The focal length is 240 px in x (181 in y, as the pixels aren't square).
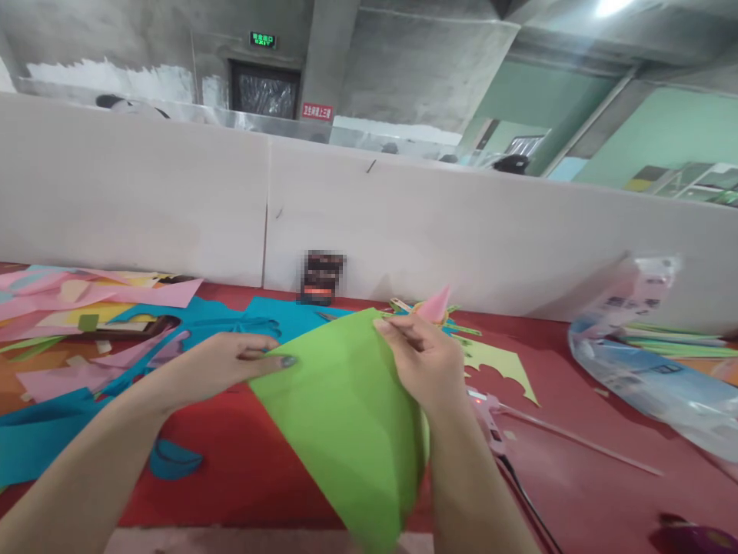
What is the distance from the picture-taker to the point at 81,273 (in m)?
0.396

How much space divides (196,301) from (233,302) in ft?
0.251

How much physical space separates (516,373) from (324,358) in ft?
1.585

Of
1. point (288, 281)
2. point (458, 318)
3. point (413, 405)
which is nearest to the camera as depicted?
point (413, 405)

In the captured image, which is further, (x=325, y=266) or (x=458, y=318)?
(x=458, y=318)

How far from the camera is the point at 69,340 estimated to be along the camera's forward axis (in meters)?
0.302

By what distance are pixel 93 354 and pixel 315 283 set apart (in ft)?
1.398

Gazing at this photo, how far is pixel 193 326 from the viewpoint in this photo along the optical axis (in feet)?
1.255

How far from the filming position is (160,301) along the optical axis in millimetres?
391

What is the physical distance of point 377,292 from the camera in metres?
0.624

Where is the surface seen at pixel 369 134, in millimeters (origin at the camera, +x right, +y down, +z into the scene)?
(-13, -1875, 2460)

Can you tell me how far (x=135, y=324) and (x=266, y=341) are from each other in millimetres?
335

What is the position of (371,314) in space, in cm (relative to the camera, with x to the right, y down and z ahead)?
(0.1, 4.8, 24.0)

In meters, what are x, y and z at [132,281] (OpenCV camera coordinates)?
(-0.504, 0.014, 0.422)

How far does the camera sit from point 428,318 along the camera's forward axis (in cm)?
52.8

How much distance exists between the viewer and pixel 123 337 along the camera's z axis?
1.089 ft

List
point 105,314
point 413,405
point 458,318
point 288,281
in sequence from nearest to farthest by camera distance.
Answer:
point 413,405, point 105,314, point 288,281, point 458,318

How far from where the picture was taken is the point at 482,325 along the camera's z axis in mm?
682

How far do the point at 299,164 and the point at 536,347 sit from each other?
28.74 inches

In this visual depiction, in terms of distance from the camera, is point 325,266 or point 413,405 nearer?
point 413,405

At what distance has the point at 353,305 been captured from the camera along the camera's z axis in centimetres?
65.8

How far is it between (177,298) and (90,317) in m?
0.141
